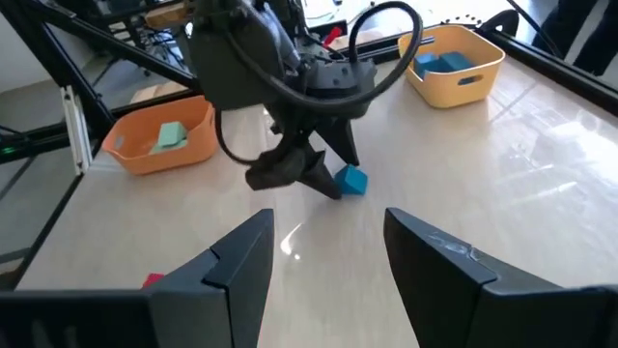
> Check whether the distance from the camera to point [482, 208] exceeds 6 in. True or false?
True
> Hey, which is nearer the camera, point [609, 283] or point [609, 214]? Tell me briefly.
point [609, 283]
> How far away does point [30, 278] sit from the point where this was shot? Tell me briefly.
I'd estimate 14.1 in.
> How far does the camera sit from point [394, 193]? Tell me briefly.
Looks like 13.5 in.
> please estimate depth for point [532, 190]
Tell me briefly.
Looks like 12.2 in.
